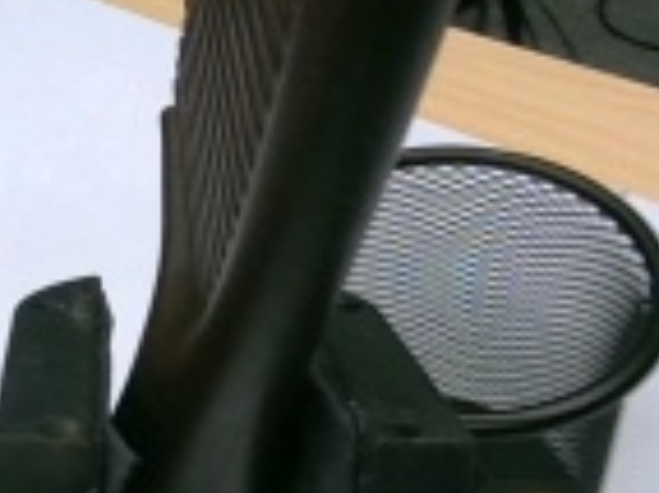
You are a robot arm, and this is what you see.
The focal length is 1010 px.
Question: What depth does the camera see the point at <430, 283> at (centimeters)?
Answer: about 27.8 cm

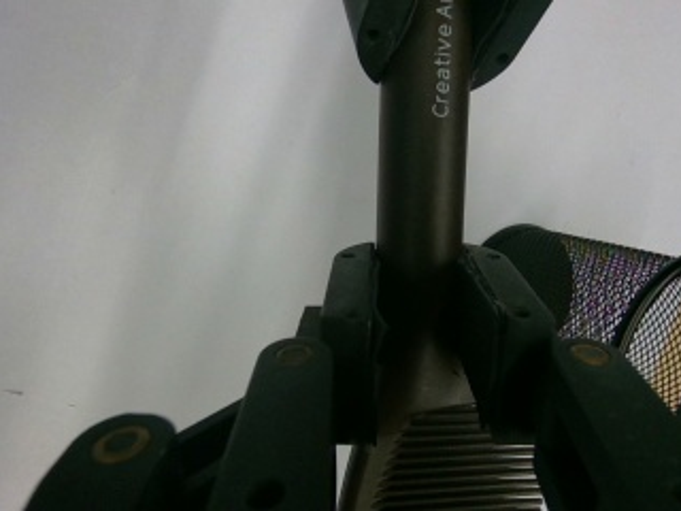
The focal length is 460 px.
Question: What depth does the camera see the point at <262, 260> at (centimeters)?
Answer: about 20.1 cm

